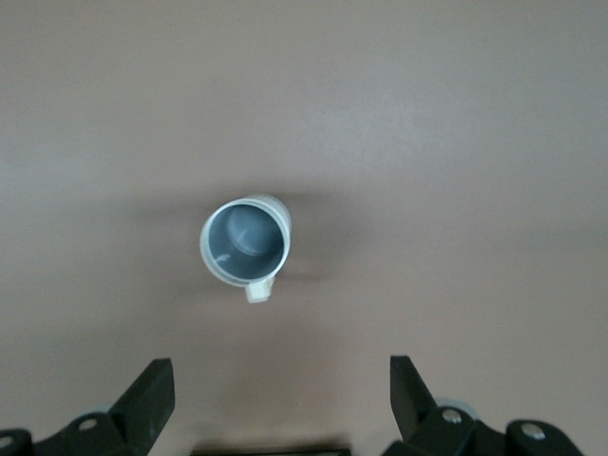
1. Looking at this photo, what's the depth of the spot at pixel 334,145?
0.425 metres
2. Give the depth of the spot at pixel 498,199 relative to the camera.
0.432 metres
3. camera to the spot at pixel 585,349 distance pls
0.462 metres
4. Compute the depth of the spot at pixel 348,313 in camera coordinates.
0.461 metres
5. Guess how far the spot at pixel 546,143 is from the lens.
0.419 metres
